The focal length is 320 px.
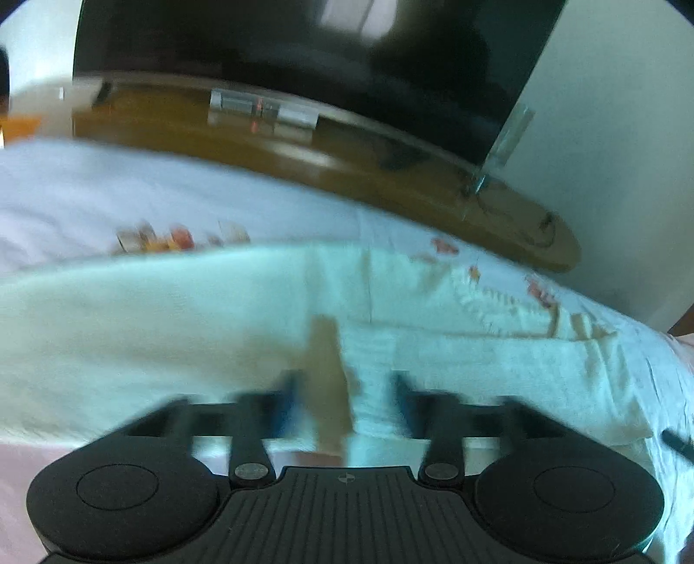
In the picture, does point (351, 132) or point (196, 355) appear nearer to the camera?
point (196, 355)

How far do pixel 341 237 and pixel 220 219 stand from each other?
0.337ft

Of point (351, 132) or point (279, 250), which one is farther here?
point (351, 132)

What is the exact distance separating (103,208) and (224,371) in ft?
0.58

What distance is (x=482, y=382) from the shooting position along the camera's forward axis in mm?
216

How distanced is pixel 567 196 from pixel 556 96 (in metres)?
0.37

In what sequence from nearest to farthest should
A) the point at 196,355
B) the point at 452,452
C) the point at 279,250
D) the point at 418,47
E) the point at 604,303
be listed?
the point at 452,452
the point at 196,355
the point at 279,250
the point at 418,47
the point at 604,303

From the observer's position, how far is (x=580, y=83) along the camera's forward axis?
0.65 meters

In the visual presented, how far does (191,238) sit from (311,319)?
0.11 meters

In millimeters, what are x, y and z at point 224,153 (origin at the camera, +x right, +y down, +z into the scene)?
(-259, -311, 599)

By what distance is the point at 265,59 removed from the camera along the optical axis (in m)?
0.55

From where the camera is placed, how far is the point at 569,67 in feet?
2.04

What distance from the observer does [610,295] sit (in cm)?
118.1

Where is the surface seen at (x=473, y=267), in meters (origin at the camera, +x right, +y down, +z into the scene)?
(0.133, -0.037, 0.326)

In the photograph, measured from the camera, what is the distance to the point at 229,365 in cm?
16.4

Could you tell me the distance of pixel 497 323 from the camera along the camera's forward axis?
270 millimetres

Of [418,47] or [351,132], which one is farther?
[351,132]

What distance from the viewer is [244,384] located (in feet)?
0.52

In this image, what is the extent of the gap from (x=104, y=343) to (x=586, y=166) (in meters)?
1.30

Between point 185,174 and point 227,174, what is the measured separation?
1.66 inches

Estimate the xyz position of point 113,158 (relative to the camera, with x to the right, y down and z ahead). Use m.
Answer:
(-0.240, -0.148, 0.246)

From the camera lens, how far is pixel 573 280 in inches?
45.93

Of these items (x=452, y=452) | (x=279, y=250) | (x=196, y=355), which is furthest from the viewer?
(x=279, y=250)
